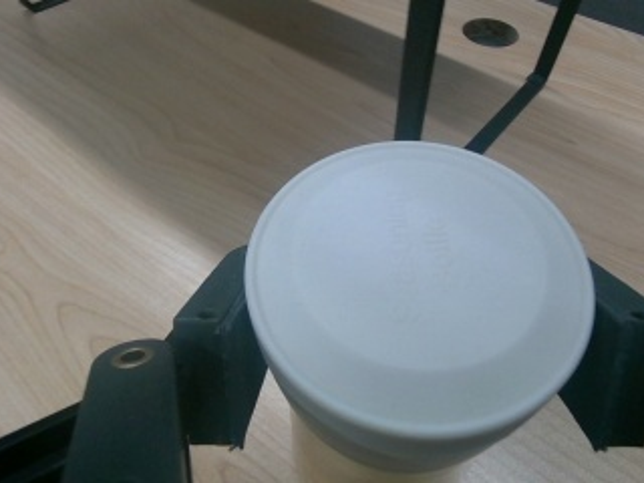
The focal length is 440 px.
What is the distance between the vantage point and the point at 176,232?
0.322m

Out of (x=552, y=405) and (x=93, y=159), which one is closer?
(x=552, y=405)

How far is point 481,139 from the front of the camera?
0.366 m

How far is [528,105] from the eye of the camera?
39.0cm

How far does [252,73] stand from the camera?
17.03 inches

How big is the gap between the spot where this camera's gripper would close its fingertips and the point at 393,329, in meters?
0.035

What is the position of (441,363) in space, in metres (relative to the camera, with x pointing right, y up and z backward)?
(0.021, -0.021, -0.073)

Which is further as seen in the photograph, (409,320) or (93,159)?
(93,159)

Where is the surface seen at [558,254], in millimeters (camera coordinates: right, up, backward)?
(49, -3, -86)

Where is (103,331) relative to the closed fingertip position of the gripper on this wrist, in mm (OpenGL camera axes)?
(-152, -46, -168)

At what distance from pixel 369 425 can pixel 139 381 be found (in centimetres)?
3.6

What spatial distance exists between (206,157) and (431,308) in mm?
318

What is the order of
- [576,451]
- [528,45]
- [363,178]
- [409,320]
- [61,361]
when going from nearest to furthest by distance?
[409,320] → [363,178] → [576,451] → [61,361] → [528,45]

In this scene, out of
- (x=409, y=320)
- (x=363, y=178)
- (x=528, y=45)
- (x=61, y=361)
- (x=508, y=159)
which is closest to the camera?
(x=409, y=320)

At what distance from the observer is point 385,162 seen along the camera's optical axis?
10.4cm

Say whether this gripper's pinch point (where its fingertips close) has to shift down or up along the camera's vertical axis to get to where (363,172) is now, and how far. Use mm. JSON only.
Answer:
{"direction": "up", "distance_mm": 25}

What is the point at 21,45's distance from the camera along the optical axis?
47.1 cm

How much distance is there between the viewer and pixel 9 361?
0.270m

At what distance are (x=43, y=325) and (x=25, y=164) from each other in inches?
6.15

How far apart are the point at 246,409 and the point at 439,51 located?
1.477ft

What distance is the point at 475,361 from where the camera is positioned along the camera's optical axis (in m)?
0.074

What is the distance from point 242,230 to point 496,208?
24.7 centimetres

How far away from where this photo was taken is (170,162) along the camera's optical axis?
36.5 centimetres

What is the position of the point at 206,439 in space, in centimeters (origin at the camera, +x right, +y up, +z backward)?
(-2.1, -3.7, -8.4)

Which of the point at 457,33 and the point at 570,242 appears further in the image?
the point at 457,33

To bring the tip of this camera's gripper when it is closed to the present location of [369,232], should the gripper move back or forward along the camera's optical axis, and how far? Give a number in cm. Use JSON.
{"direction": "back", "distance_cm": 2.2}

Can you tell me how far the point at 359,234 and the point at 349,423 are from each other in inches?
1.45
